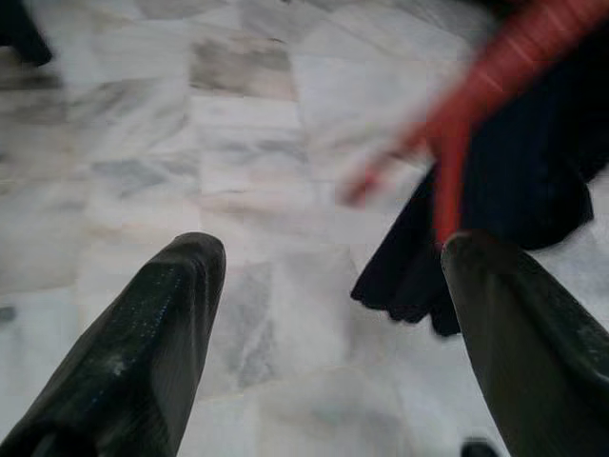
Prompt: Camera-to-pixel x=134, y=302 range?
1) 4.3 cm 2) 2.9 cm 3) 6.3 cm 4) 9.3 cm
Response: 3)

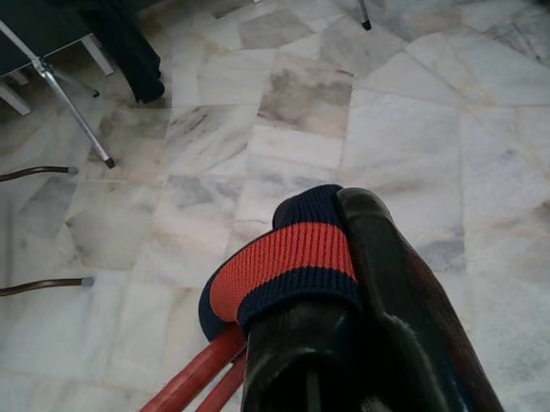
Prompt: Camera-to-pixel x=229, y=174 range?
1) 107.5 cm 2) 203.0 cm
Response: 1)

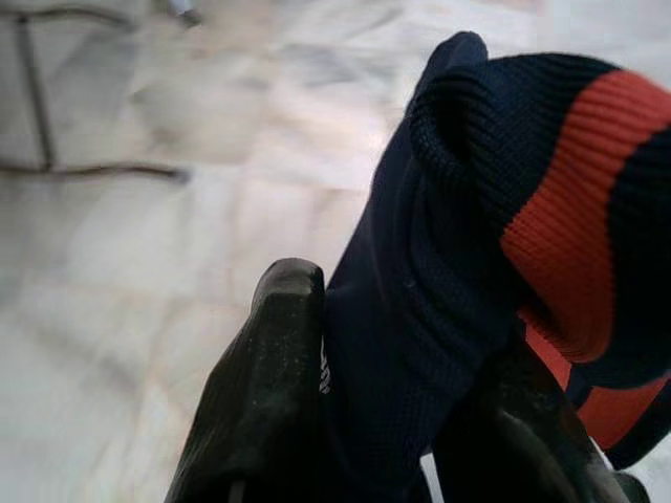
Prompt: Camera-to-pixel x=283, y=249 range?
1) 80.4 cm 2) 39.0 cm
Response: 1)

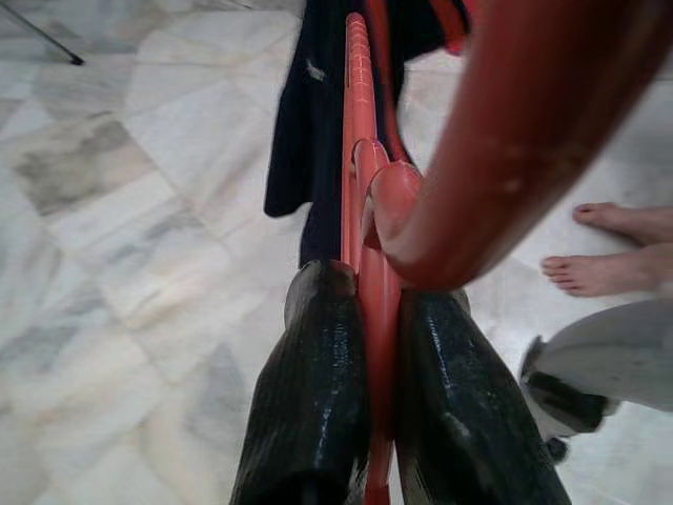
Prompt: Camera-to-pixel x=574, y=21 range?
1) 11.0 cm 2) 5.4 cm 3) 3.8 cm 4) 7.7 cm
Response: 2)

